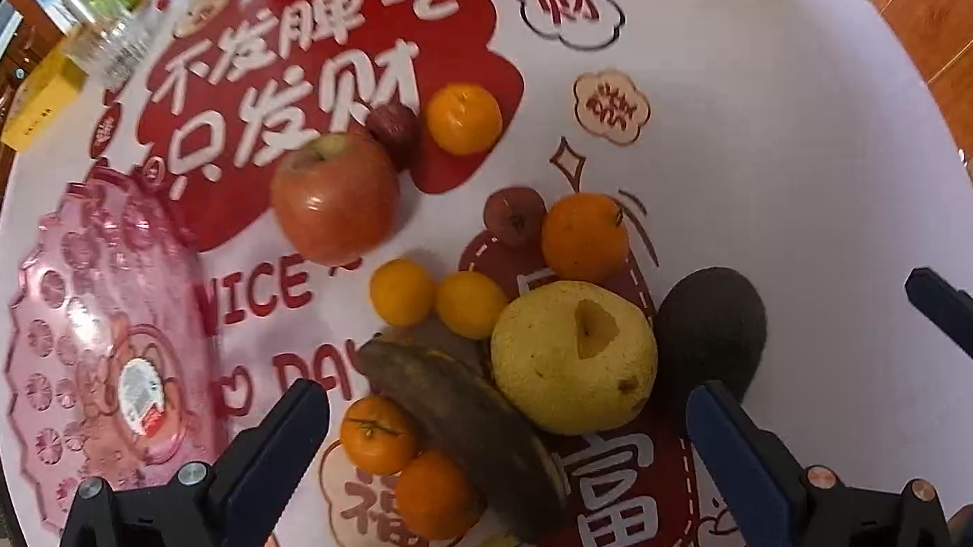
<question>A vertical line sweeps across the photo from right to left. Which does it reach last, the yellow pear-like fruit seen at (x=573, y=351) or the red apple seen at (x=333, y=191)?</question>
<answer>the red apple</answer>
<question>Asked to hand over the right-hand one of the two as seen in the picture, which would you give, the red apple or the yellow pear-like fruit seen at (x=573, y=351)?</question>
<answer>the yellow pear-like fruit</answer>
